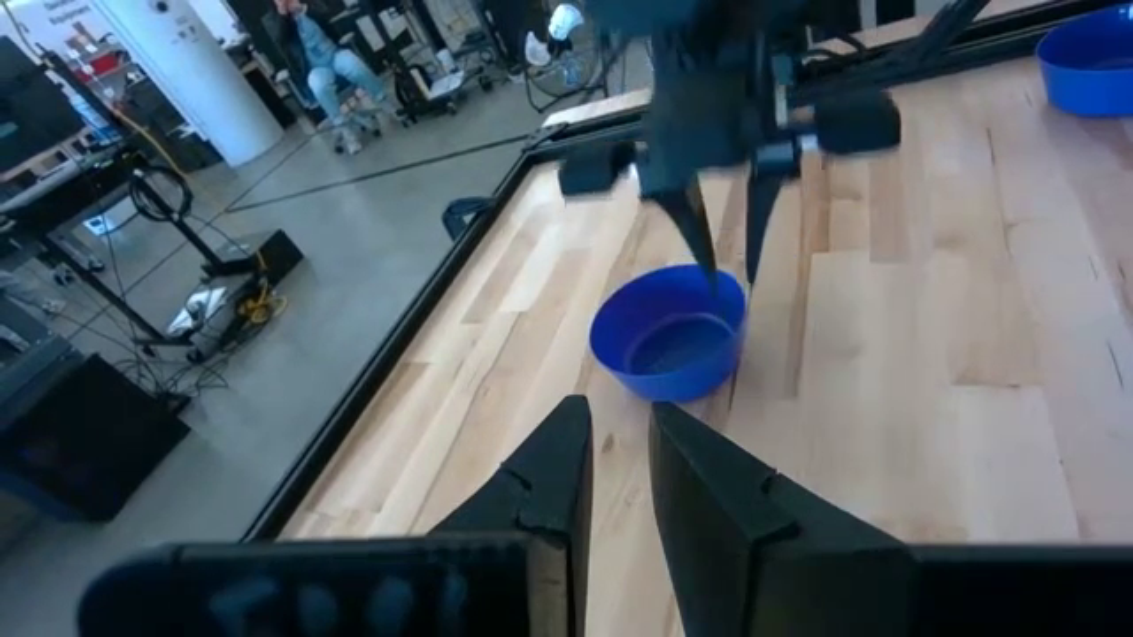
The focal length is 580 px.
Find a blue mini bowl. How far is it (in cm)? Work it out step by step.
Pixel: (670, 337)
Edges: (590, 333), (739, 333)
Apparent size = 739 - 590 = 149 px
Actual size ≈ 11.4 cm
Distance = focal length · actual size / apparent size = 580 · 11.4 / 149 = 44.4 cm
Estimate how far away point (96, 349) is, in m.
3.186
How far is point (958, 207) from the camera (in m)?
0.447
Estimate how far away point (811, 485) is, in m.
0.334
